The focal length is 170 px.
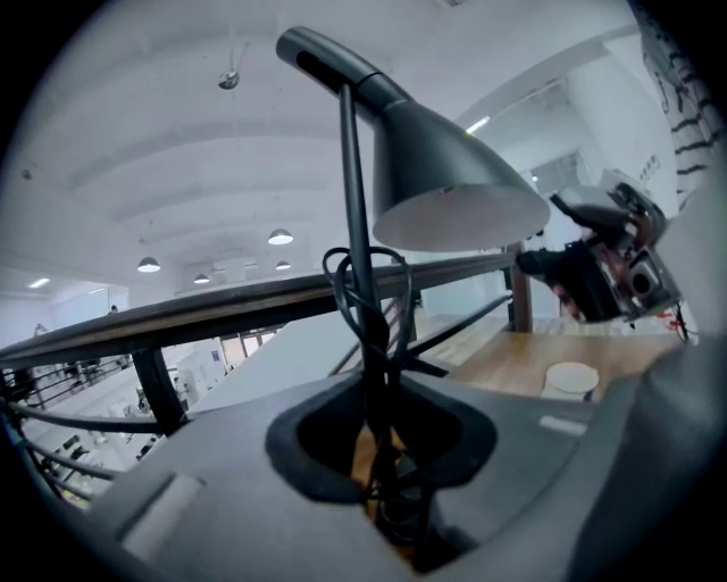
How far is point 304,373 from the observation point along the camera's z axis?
1751 mm

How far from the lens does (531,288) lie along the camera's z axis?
3.475 ft

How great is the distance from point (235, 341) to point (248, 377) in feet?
24.448

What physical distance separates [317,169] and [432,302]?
14.526 ft

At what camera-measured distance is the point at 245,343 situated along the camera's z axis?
6.738 metres

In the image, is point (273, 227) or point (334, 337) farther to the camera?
point (273, 227)

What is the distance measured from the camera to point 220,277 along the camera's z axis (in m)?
5.397

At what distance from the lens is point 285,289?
277mm

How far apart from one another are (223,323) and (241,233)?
6563 millimetres

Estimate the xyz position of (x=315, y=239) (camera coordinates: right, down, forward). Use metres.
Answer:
(-2.256, -1.952, 6.473)

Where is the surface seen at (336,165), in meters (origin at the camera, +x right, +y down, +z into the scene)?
(-0.818, -2.850, 3.433)

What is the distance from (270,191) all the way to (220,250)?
12.796 feet

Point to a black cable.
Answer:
(408, 298)

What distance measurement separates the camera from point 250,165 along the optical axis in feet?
8.628

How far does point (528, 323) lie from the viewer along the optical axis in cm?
104.8

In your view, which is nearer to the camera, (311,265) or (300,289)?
(300,289)

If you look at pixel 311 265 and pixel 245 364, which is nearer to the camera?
pixel 245 364

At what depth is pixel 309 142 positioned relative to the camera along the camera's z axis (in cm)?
260.1
